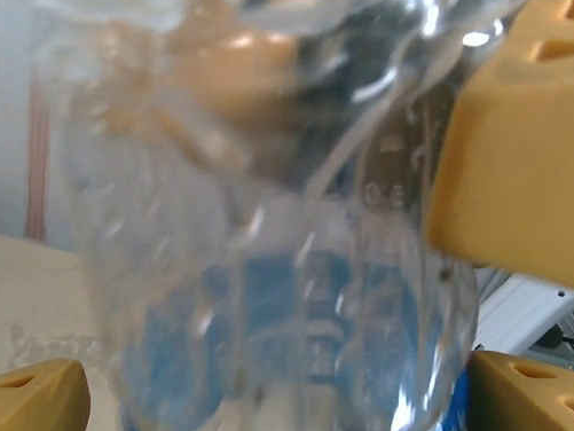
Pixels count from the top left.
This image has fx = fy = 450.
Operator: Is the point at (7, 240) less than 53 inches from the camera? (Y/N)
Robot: Y
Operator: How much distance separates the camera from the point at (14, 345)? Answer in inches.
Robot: Maybe 19.4 inches.
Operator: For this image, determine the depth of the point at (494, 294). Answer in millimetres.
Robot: I'd estimate 433 millimetres.
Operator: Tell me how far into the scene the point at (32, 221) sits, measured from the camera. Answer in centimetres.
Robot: I'd say 69.9 centimetres.
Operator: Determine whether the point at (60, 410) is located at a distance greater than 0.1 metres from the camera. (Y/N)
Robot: N
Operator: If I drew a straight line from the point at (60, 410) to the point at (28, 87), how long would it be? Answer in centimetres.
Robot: Straight line: 63.8 centimetres.
